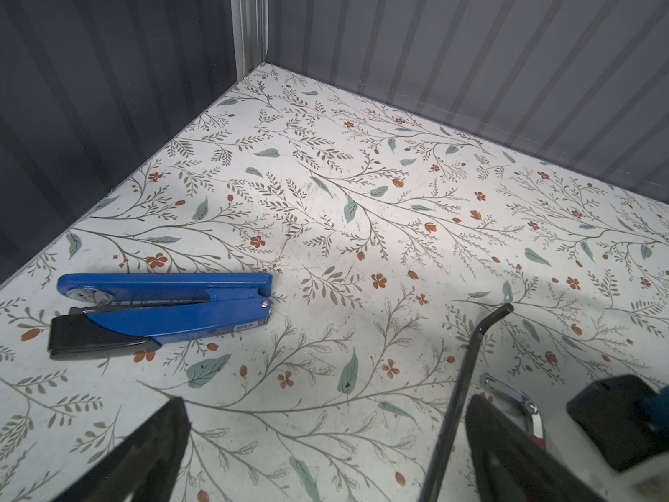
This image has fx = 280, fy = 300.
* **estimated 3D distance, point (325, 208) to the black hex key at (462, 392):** 8.4 inches
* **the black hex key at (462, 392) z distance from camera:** 9.3 inches
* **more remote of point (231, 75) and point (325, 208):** Point (231, 75)
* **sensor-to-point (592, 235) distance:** 15.4 inches
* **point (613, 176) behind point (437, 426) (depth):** 11.3 inches
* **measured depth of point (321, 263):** 11.2 inches
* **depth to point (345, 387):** 8.8 inches
